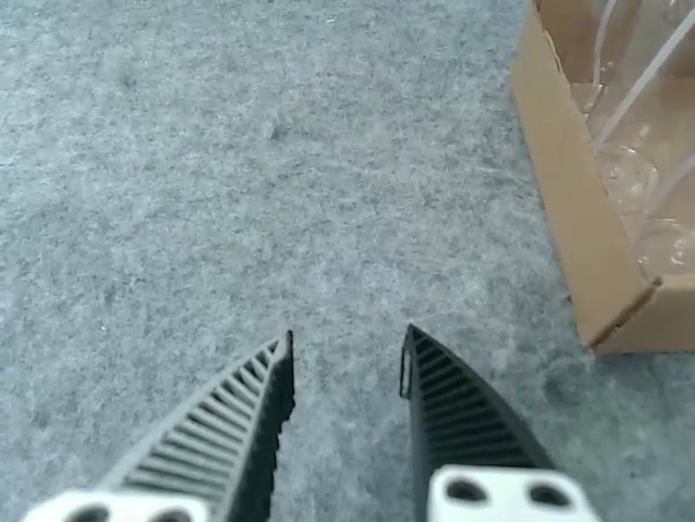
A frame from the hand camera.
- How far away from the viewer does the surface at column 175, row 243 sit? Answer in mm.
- 227 millimetres.
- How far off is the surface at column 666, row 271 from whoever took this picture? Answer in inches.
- 7.9 inches.
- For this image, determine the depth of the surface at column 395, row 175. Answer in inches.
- 9.4 inches.
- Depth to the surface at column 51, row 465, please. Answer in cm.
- 18.0 centimetres.
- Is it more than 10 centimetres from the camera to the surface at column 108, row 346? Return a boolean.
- True
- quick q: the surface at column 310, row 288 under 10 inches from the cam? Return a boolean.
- True
